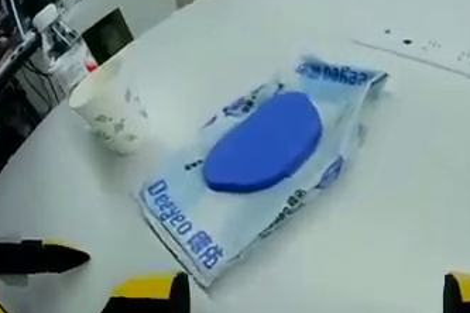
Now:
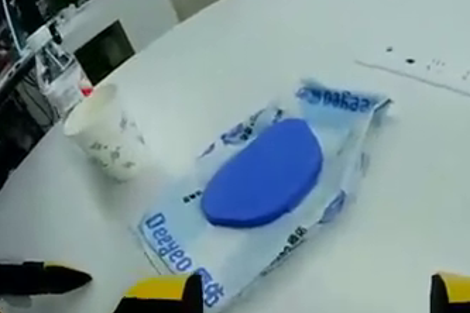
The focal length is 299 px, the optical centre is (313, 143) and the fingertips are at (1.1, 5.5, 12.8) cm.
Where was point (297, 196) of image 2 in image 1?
[296, 162]
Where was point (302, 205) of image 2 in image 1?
[301, 170]
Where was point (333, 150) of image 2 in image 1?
[332, 119]
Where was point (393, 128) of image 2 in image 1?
[389, 103]
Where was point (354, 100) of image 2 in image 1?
[353, 74]
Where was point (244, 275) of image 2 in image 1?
[243, 237]
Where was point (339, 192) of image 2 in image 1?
[337, 157]
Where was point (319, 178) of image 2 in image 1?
[318, 145]
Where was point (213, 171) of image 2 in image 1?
[215, 141]
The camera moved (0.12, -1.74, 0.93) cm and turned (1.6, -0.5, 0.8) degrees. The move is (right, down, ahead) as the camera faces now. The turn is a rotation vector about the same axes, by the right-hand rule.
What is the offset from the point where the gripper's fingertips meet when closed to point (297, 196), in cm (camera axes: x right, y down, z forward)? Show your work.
Same point in image 1: (296, 162)
Lens distortion: small
Corrected for the turn = (296, 162) rotated by (-1.6, 0.5, -0.8) degrees = (299, 171)
Disparity in y = 171 - 196 = -25 px
Pixels from centre = 171 - 143 = 28 px
Depth = (focal length * move down - pixels from centre * move ahead) / disparity = (299 * (-1.74) - 28 * 0.93) / (-25) = (-520.26 - 26.04) / (-25) = -546.3 / (-25) = 21.9 cm
Right of the camera = (x - centre x) * depth / focal length = (297 - 313) * 21.9 / 299 = -1.2 cm
Down from the camera = (y - centre y) * depth / focal length = (196 - 143) * 21.9 / 299 = 3.9 cm
Offset = (right, down, depth) - fingertips = (-1.2, 3.9, 21.9) - (1.1, 5.5, 12.8) = (-2.3, -1.6, 9.1) cm
Would the fingertips close on that exact spot? no
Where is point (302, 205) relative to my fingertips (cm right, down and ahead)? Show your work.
Same point in image 1: (301, 170)
Lens distortion: small
Corrected for the turn = (301, 170) rotated by (-1.6, 0.5, -0.8) degrees = (304, 179)
Disparity in y = 179 - 205 = -26 px
Pixels from centre = 179 - 143 = 36 px
Depth = (focal length * move down - pixels from centre * move ahead) / disparity = (299 * (-1.74) - 36 * 0.93) / (-26) = (-520.26 - 33.48) / (-26) = -553.74 / (-26) = 21.3 cm
Right of the camera = (x - centre x) * depth / focal length = (302 - 313) * 21.3 / 299 = -0.8 cm
Down from the camera = (y - centre y) * depth / focal length = (205 - 143) * 21.3 / 299 = 4.4 cm
Offset = (right, down, depth) - fingertips = (-0.8, 4.4, 21.3) - (1.1, 5.5, 12.8) = (-1.9, -1.1, 8.5) cm
Would the fingertips close on that exact spot? no
